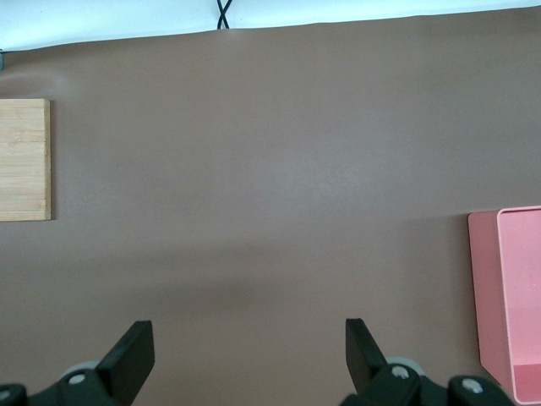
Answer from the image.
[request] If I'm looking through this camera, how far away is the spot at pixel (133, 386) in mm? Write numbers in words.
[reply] one hundred twenty-nine millimetres
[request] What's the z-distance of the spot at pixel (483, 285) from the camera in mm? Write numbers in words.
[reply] five hundred ninety-five millimetres
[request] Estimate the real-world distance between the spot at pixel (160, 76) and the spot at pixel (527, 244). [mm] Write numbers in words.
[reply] seven hundred ninety-three millimetres
